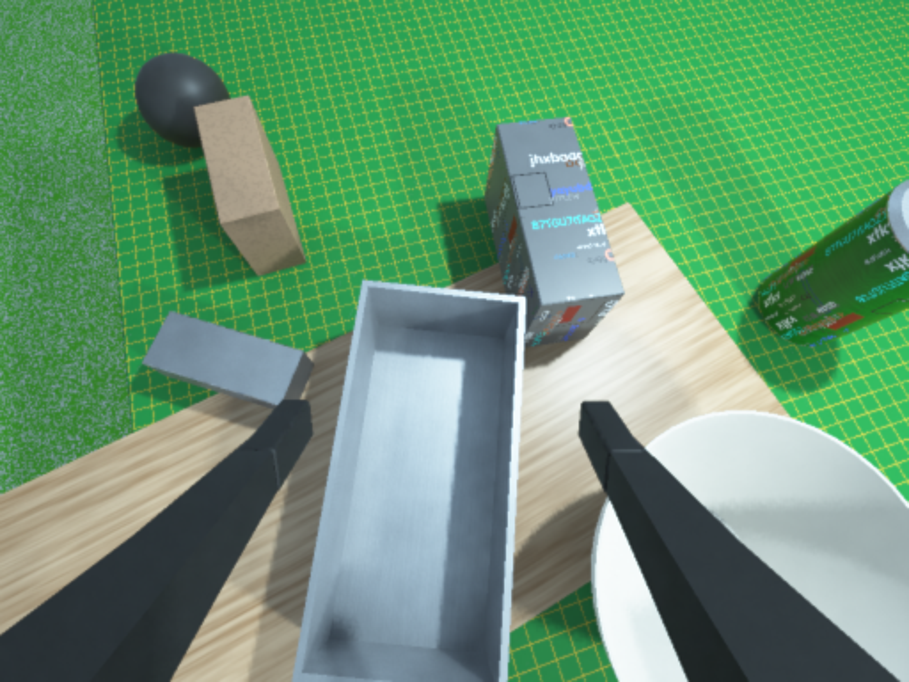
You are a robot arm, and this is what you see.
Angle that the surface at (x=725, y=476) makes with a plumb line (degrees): 29 degrees
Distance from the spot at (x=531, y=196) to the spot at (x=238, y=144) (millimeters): 197 mm
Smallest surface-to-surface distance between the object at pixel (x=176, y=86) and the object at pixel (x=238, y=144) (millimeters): 19 mm
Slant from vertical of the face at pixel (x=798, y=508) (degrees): 26 degrees
